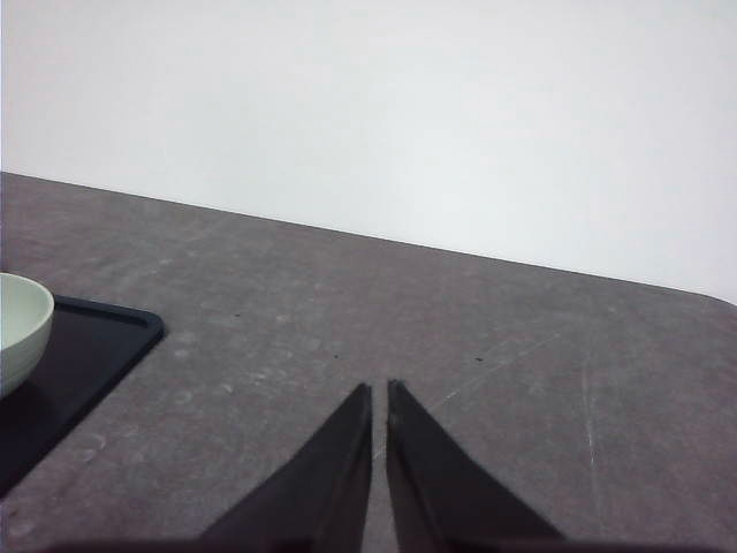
**Question:** For this image, determine the depth of the point at (690, 180).
**Answer:** I'd estimate 0.657 m.

**Question:** Which is farther away in this picture, the point at (688, 121) or the point at (67, 279)?
**Answer:** The point at (688, 121), I'd say.

**Question:** What depth does the camera see the point at (184, 74) at?
**Answer:** I'd say 0.676 m.

**Question:** How far does the camera sit from the point at (532, 317)?
**Answer:** I'd say 0.569 m.

